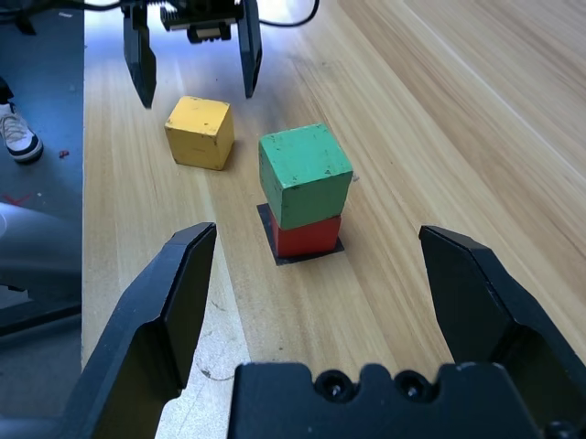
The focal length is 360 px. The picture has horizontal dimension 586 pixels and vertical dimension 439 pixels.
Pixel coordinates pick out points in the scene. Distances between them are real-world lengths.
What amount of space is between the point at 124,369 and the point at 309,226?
15.9 cm

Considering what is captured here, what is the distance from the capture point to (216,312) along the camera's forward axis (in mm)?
217

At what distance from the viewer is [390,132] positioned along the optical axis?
1.055ft

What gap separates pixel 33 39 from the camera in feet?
5.69

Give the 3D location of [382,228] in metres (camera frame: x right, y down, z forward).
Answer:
(0.067, 0.006, 0.258)

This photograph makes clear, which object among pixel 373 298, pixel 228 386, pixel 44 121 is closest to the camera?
pixel 228 386

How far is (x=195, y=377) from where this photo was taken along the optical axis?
7.69 inches

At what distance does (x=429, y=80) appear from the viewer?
0.37m

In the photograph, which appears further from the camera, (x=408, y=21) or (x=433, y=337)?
(x=408, y=21)

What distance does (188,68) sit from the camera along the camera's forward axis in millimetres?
358

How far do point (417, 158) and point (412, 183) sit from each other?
1.17 inches

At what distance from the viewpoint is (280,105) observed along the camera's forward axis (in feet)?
1.10

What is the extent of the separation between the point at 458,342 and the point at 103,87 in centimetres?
35.7

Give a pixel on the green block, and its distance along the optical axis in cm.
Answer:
(307, 175), 18.8 cm

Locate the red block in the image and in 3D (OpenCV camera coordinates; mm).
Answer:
(307, 238), at (12, 12, 228)

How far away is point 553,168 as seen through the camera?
0.30m

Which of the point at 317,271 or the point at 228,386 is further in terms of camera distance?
the point at 317,271

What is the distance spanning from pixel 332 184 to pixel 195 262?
0.11m

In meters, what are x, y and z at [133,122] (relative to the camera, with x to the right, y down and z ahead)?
(-0.133, -0.084, 0.309)
